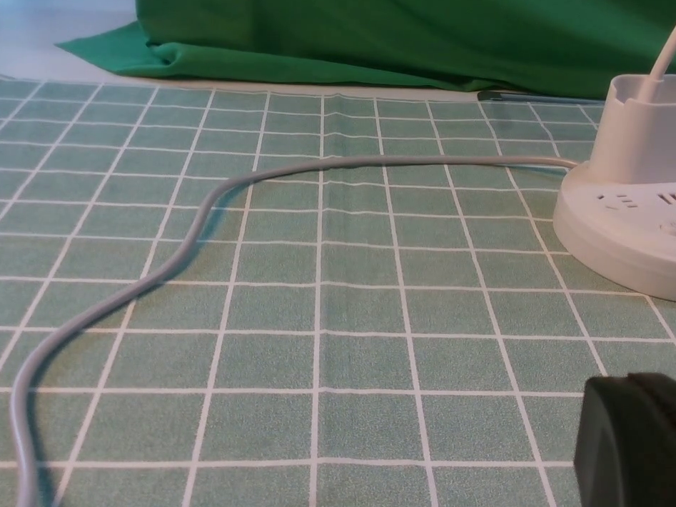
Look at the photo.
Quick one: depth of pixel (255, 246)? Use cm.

41.1 cm

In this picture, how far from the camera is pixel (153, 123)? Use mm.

546 mm

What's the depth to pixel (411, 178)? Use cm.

48.8 cm

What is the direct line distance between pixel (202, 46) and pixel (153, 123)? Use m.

0.117 m

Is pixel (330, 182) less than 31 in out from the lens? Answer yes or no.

yes

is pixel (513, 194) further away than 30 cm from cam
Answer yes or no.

yes

